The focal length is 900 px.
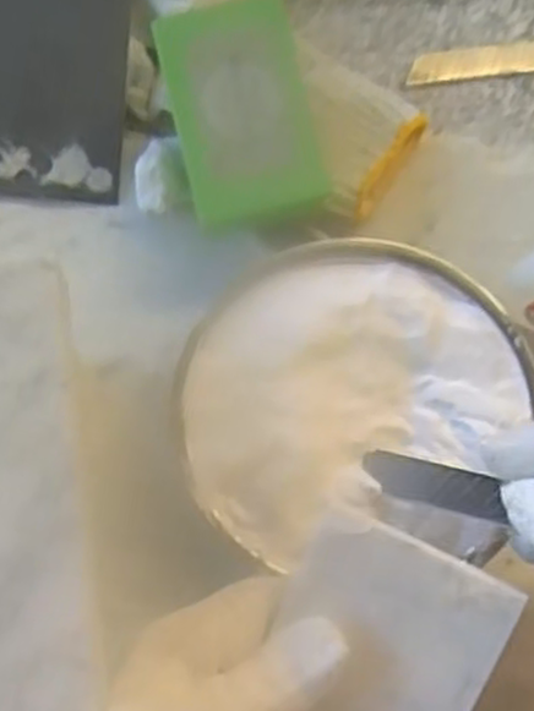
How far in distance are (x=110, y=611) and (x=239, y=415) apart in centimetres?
10.0

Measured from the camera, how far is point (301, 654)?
308 mm

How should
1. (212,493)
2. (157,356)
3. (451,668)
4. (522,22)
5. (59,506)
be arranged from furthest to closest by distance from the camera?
(522,22), (157,356), (212,493), (451,668), (59,506)

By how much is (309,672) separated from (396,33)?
12.87 inches

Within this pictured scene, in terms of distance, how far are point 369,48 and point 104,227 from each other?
0.545 ft

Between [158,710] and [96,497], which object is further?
[96,497]

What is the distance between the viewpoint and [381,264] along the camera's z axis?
390mm

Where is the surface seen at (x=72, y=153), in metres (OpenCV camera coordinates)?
(-0.093, -0.096, 0.430)

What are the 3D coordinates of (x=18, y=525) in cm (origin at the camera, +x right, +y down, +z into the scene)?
(-7.9, 5.4, 28.0)

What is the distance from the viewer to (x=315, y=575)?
0.325 metres

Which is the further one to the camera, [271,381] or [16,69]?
[16,69]

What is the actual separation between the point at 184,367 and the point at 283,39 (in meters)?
0.147

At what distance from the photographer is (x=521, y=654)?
385 mm

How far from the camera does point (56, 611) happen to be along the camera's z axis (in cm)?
27.1

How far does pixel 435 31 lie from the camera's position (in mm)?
477

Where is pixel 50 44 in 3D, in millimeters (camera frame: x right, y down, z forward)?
(-102, -146, 426)

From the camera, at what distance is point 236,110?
0.396 m

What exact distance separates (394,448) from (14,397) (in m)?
0.160

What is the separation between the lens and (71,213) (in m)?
0.430

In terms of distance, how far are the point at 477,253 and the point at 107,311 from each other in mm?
175

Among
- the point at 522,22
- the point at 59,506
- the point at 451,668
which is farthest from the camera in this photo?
the point at 522,22

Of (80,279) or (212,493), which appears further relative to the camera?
(80,279)

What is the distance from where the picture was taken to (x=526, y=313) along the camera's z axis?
41.3cm
